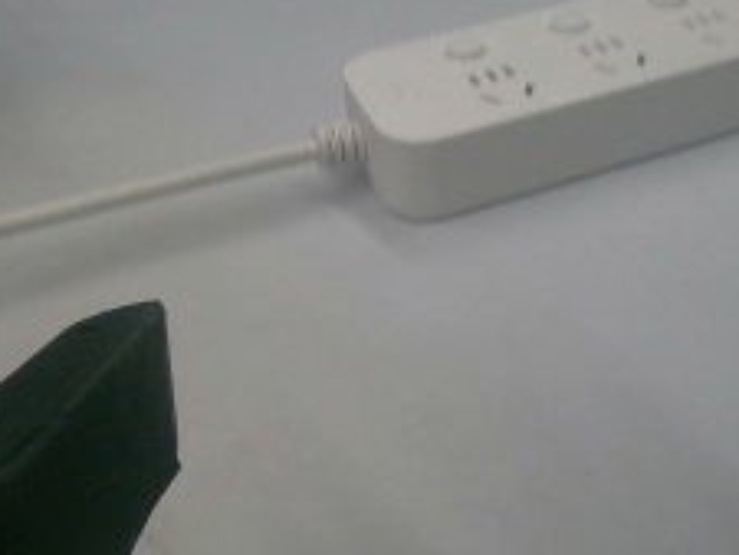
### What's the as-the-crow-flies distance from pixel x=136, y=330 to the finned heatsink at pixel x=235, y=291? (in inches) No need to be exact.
No finned heatsink in this image

### Which is nearest the camera out of the power strip at pixel x=628, y=60 and pixel x=270, y=90?
The power strip at pixel x=628, y=60

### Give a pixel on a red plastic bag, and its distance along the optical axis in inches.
No red plastic bag visible

